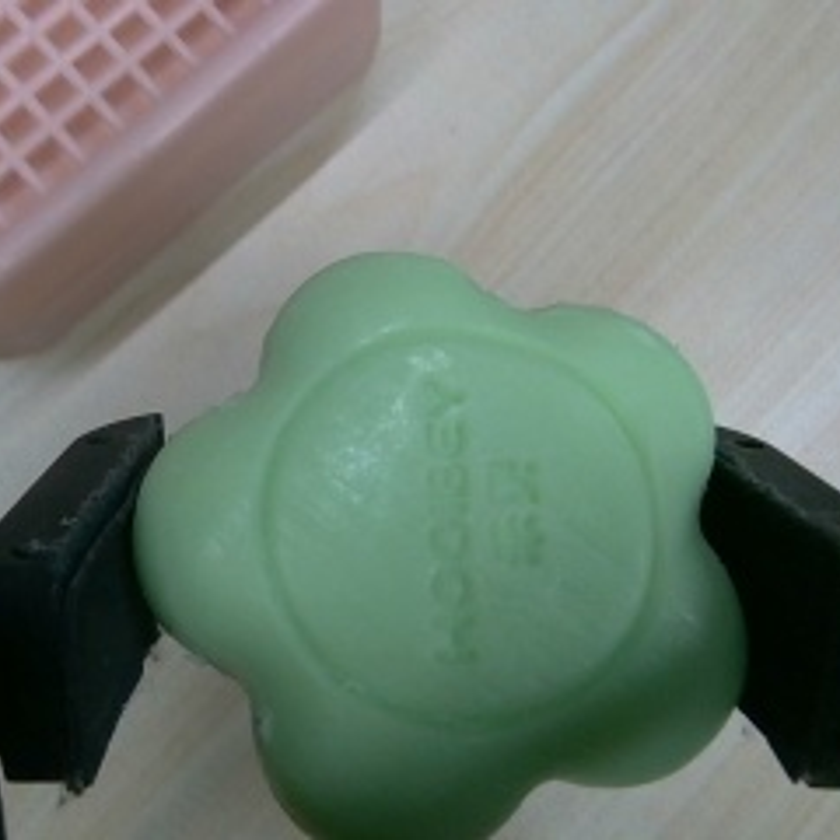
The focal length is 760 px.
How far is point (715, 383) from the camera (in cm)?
16.4
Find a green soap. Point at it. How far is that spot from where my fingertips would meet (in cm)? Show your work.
Where the fingertips would meet: at (411, 470), depth ≈ 11.4 cm
Green soap: at (425, 554), depth ≈ 7.0 cm
Ahead = object depth − fingertip depth = 7.0 − 11.4 = -4.4 cm
Right of the fingertips ≈ -0.2 cm
Down from the fingertips ≈ 0.5 cm
Straight-line distance = √(ahead² + right² + down²) = √((-4.4)² + (-0.2)² + 0.5²) = 4.4 cm
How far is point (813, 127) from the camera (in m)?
0.171
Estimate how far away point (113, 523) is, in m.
0.076
